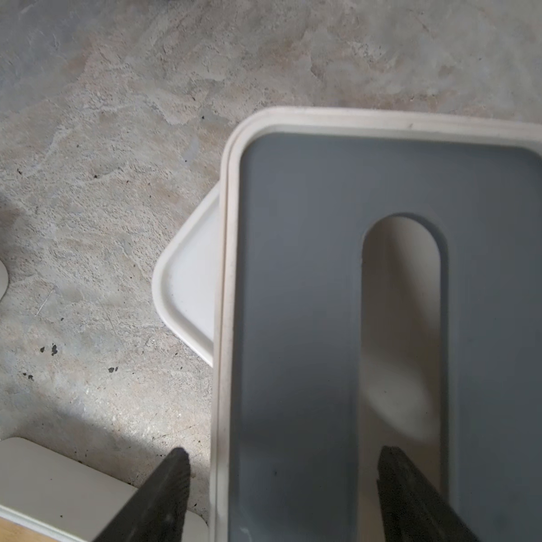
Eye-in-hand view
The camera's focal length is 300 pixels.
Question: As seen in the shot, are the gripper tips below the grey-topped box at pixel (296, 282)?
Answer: Yes.

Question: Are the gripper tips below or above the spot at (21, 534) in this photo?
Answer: The gripper tips appear above the spot at (21, 534) in the photo.

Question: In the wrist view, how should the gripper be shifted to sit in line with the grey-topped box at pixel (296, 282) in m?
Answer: You'd go 0.003 m to the right and 0.042 m up.

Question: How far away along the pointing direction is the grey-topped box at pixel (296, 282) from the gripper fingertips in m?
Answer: I'd say 0.033 m.

